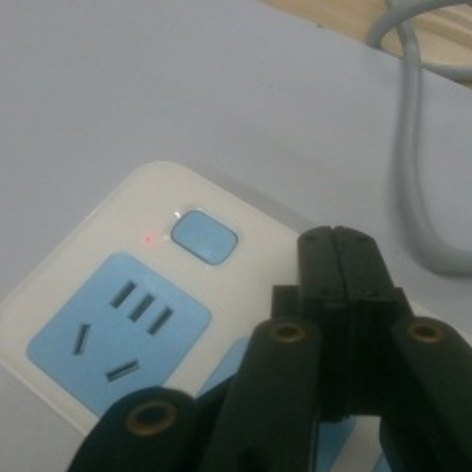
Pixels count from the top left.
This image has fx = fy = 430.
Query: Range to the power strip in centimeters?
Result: 11.1
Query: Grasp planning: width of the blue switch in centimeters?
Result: 1.2
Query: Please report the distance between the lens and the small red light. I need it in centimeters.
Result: 11.8
